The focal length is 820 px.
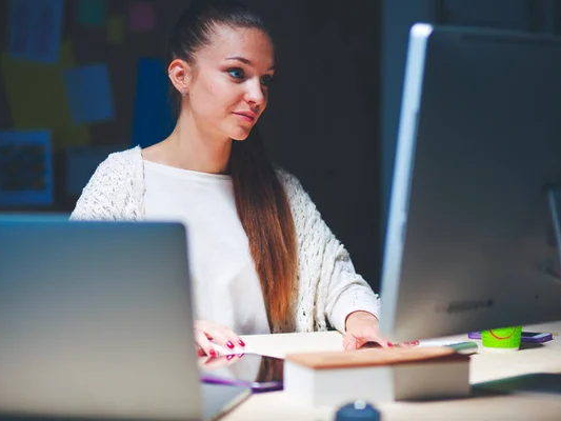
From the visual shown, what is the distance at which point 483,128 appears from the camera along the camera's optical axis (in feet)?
3.17

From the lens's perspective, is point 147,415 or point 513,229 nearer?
point 147,415

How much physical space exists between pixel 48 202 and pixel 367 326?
1.73 meters

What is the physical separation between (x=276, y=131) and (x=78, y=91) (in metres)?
0.72

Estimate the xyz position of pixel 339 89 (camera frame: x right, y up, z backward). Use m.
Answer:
(0.22, 0.46, -3.11)

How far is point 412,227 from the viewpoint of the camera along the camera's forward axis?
3.04 feet

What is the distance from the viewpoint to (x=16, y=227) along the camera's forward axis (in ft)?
2.72

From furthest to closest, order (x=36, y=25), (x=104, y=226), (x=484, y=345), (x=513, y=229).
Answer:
(x=36, y=25)
(x=484, y=345)
(x=513, y=229)
(x=104, y=226)

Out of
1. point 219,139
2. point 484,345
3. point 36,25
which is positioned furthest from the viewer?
point 36,25

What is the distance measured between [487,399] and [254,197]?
3.24 feet

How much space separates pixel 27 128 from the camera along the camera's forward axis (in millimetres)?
2846

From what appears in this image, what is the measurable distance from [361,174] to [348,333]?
5.50 feet

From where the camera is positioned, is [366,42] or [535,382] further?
[366,42]

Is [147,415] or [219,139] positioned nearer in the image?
[147,415]

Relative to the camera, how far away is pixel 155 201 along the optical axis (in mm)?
1856

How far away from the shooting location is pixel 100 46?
2877 mm

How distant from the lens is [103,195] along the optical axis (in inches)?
71.4

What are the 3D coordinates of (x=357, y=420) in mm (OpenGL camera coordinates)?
(74, -202, -792)

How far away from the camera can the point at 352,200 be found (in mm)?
3145

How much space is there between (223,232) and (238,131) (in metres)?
0.23

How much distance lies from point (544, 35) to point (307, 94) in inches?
82.1

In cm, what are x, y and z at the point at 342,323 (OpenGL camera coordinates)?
(12, -23, -165)

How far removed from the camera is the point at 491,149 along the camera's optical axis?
3.21 feet
